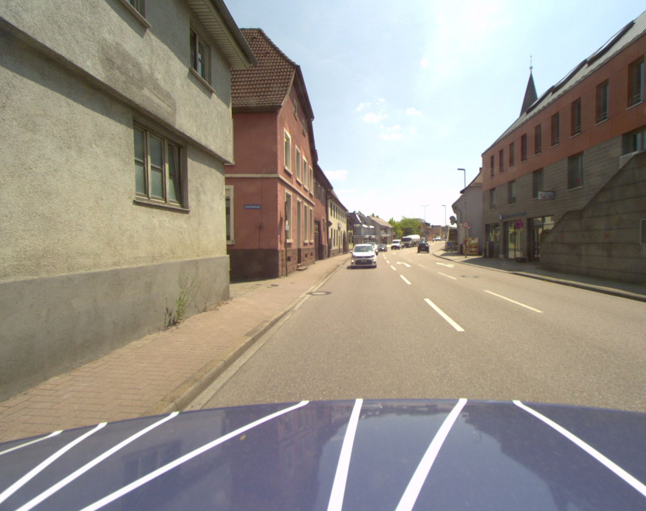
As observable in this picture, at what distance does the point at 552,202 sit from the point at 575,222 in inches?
218

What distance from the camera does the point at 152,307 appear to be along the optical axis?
5097 millimetres

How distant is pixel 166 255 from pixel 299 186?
37.7 feet

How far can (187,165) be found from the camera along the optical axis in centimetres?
615

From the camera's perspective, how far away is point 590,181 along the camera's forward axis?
13285mm

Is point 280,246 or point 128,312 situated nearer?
point 128,312

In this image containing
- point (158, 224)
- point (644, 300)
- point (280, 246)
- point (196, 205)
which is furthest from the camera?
point (280, 246)

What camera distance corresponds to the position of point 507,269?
53.0 feet

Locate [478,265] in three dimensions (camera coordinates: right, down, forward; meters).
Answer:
(10.73, 0.65, 19.75)

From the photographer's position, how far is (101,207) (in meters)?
4.20

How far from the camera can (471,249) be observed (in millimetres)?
30537

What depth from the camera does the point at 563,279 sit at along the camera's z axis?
11295 millimetres

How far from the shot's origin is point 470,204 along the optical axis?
1306 inches

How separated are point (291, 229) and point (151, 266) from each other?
9.59 meters

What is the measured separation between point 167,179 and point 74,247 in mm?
2436

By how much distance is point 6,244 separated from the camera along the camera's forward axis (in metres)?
3.15

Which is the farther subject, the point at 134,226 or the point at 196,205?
the point at 196,205

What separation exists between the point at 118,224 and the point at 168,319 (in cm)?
179

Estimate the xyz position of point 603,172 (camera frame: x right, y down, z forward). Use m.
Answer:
(12.90, -3.78, 12.48)

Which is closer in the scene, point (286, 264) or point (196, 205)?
point (196, 205)

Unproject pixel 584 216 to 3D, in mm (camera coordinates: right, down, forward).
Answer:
(10641, -1585, 11158)

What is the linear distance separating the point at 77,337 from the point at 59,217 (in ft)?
4.37

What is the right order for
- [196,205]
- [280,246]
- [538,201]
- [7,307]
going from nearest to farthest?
[7,307], [196,205], [280,246], [538,201]
